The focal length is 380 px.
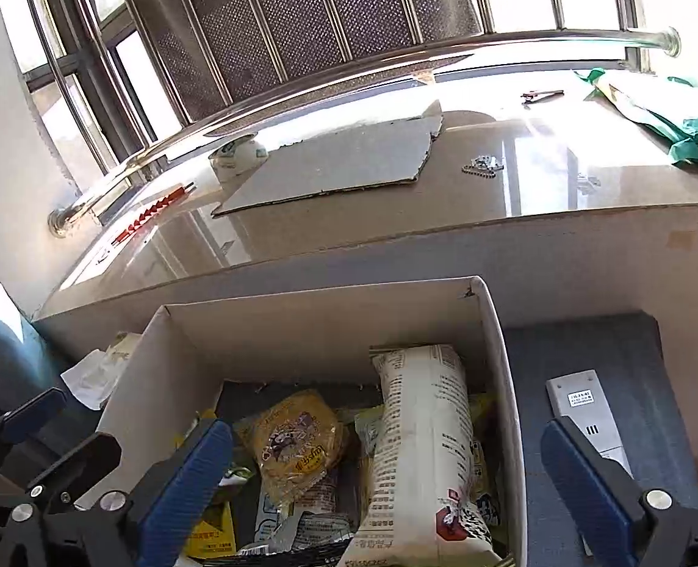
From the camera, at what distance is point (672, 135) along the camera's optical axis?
0.858 ft

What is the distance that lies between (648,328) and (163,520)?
38.3 cm

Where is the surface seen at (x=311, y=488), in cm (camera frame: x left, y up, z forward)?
(3.0, -14.9, 24.5)

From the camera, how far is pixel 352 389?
13.07 inches

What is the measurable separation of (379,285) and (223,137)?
0.663 meters

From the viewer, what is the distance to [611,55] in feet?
1.772

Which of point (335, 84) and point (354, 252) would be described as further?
point (335, 84)

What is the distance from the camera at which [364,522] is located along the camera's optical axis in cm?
14.9

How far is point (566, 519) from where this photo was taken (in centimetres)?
18.4

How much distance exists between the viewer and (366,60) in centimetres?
57.3

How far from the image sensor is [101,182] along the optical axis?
2.277ft

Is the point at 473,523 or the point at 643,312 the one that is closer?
the point at 473,523

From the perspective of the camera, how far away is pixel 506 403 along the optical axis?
16.2cm

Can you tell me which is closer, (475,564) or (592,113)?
(475,564)

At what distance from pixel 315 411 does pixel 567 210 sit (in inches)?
9.96

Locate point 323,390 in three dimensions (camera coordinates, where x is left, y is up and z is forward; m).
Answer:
(0.025, -0.099, 0.342)

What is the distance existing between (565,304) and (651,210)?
118 millimetres

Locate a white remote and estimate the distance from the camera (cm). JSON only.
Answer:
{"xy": [583, 410], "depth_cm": 22.5}
